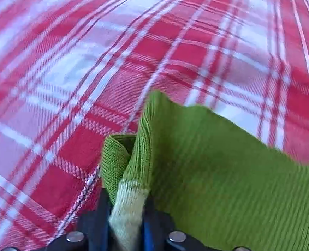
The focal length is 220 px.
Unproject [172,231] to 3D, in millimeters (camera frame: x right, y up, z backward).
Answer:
(8, -42, -80)

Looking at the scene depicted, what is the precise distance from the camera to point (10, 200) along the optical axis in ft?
0.415

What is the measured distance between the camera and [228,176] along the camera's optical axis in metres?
0.132

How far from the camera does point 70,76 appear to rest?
0.195 metres

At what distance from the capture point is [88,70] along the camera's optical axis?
0.199 m

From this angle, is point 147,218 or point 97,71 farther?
point 97,71

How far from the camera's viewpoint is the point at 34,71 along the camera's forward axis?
0.203 m

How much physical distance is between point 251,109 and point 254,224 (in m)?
0.100

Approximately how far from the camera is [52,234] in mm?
117

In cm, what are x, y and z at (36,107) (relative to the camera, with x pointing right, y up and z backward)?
(-10.6, 1.7, -17.5)

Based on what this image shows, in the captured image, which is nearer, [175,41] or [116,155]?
[116,155]

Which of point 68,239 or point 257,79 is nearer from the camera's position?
point 68,239

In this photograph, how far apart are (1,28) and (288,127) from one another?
43.1 centimetres

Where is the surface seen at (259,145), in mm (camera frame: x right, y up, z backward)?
(79, -14, -148)

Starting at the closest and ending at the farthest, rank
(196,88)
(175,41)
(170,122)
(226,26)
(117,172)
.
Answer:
(117,172), (170,122), (196,88), (175,41), (226,26)

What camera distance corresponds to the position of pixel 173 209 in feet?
0.388

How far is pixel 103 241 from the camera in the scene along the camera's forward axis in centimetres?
7.4

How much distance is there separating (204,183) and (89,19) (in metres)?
0.249

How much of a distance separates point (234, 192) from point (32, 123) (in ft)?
0.549

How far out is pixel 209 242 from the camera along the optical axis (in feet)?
0.354

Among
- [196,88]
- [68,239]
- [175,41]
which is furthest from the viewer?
[175,41]

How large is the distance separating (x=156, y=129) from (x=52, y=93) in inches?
4.35

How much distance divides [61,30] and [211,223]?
27.2 cm
